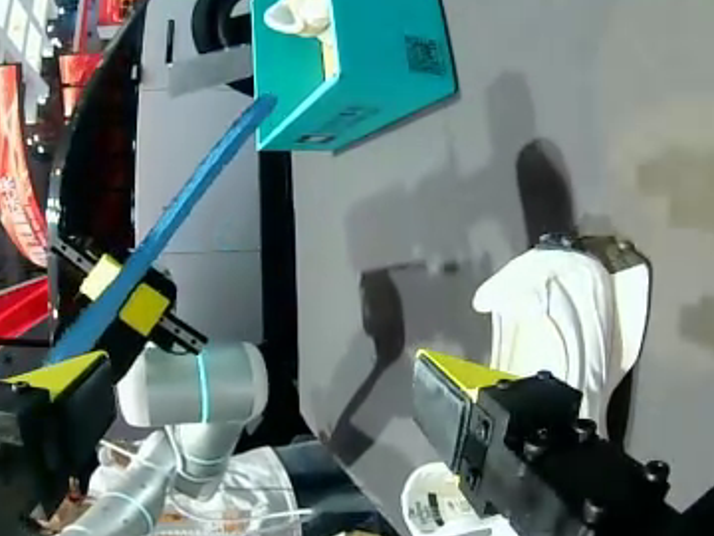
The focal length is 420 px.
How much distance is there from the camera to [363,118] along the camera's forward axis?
50.4cm

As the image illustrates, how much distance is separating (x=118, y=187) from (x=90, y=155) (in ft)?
0.925

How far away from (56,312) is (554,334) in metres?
2.899

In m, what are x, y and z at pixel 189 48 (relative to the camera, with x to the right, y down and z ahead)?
(-1.067, -1.448, 2.345)

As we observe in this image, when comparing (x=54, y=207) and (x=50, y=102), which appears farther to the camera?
(x=50, y=102)

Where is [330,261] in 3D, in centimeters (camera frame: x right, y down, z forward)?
(-5.1, -1.4, 80.5)

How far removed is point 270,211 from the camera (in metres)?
2.725

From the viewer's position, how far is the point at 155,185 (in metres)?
2.339

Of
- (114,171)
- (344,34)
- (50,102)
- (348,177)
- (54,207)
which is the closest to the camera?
(344,34)

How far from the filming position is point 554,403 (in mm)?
78

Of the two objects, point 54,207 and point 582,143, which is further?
point 54,207

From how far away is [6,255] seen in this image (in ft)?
16.417

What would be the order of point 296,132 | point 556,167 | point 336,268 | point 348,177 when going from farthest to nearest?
1. point 336,268
2. point 348,177
3. point 296,132
4. point 556,167

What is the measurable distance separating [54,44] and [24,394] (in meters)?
7.542

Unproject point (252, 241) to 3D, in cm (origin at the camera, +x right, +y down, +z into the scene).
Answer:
(-67.8, -17.3, 268.5)

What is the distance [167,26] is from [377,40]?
104.48 inches

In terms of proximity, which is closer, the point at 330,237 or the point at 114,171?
the point at 330,237

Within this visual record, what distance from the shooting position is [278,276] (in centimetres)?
278.4

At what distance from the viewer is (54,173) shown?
206.6cm

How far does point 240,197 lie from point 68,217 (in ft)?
3.799

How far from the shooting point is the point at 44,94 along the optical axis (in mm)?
4724

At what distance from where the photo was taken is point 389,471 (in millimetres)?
616

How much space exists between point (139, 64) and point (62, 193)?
990mm
